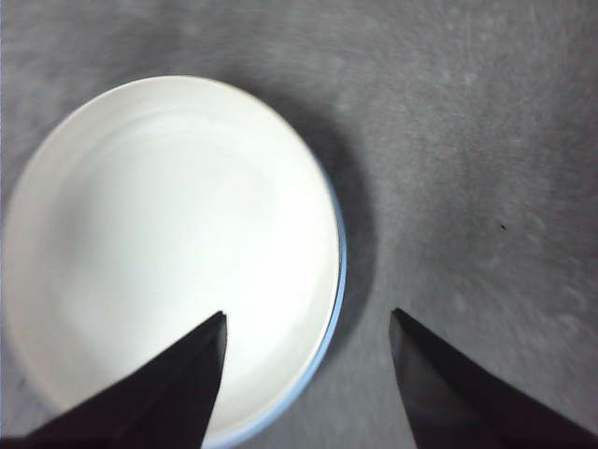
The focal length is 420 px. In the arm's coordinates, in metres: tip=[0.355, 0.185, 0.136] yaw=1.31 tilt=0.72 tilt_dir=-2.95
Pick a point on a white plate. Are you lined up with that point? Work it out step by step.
White plate: pixel (168, 253)
Going straight down, the gripper lands at: (380, 331)
Error right in the image ≈ -0.122 m
Error up in the image ≈ 0.045 m
Image right, in the arm's axes = (cos(yaw), sin(yaw)) = (cos(1.31), sin(1.31)) = (0.258, 0.966)
Image up, in the arm's axes = (-sin(yaw), cos(yaw)) = (-0.966, 0.258)
Move = error right * image right + error up * image up = -0.122 * (0.258, 0.966) + 0.045 * (-0.966, 0.258) = (-0.075, -0.106) m
Target = tip + move = (0.355, 0.185) + (-0.075, -0.106) = (0.280, 0.079) m
Length of the move = sqrt((-0.075)^2 + (-0.106)^2) = 0.130 m
Lined up (within 0.02 m)? 0.130 >= 0.02, so no
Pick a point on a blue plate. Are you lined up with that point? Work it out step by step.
Blue plate: pixel (337, 272)
Going straight down, the gripper lands at: (380, 331)
Error right in the image ≈ -0.012 m
Error up in the image ≈ 0.027 m
Image right, in the arm's axes = (cos(yaw), sin(yaw)) = (cos(1.31), sin(1.31)) = (0.258, 0.966)
Image up, in the arm's axes = (-sin(yaw), cos(yaw)) = (-0.966, 0.258)
Move = error right * image right + error up * image up = -0.012 * (0.258, 0.966) + 0.027 * (-0.966, 0.258) = (-0.029, -0.005) m
Target = tip + move = (0.355, 0.185) + (-0.029, -0.005) = (0.326, 0.180) m
Length of the move = sqrt((-0.029)^2 + (-0.005)^2) = 0.029 m
Lined up (within 0.02 m)? 0.029 >= 0.02, so no
